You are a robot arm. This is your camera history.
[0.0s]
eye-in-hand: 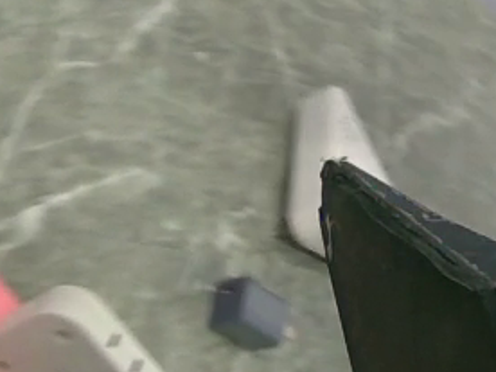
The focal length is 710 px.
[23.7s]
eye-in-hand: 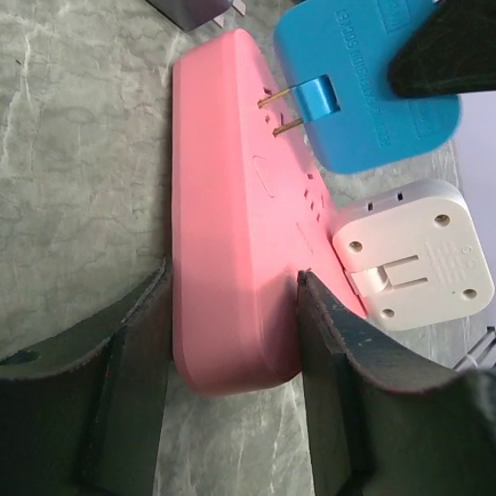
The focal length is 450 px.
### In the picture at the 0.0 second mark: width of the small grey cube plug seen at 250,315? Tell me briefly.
About 4.7 cm.

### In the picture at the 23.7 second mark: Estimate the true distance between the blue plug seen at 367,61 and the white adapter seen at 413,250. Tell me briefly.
Best guess: 8.3 cm.

